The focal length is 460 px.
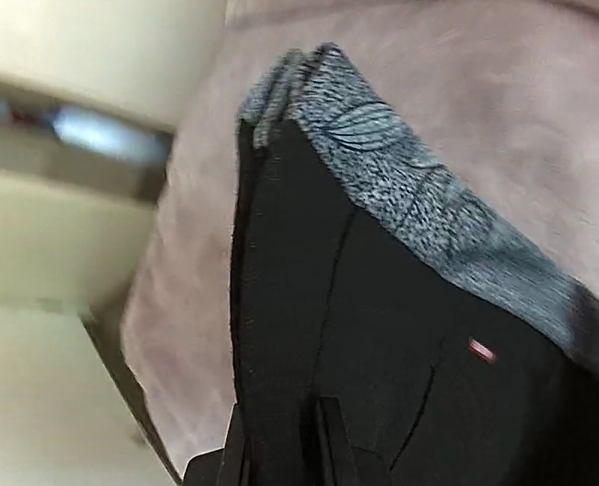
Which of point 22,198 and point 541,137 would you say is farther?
point 22,198

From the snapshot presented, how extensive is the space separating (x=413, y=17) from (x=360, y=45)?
54 millimetres

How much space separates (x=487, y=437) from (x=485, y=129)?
195 mm

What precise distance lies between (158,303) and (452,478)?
1.340 ft

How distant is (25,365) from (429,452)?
5.636ft

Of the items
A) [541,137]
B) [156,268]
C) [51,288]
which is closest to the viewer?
[541,137]

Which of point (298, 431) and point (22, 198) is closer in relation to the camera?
point (298, 431)

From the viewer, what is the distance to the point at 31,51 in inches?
42.94

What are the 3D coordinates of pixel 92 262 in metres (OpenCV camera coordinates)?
(-0.829, 0.061, 1.720)

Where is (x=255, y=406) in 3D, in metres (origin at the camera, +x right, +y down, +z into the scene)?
(-0.011, 0.040, 0.107)

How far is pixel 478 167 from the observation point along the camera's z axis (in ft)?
0.92

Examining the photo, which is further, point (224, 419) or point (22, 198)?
point (22, 198)

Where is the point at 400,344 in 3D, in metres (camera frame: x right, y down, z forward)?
(0.041, 0.040, 0.180)

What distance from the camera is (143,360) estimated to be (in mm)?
520

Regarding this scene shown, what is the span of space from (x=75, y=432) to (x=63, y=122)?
1.06m

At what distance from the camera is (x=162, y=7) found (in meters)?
1.21

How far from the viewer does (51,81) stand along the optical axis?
1.18 meters

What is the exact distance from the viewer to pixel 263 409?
10.7 cm

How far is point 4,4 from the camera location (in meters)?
0.96

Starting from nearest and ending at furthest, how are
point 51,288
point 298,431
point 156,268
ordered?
point 298,431, point 156,268, point 51,288

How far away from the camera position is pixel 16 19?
3.307ft

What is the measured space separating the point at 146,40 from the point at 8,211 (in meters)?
0.69

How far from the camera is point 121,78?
129.9 centimetres
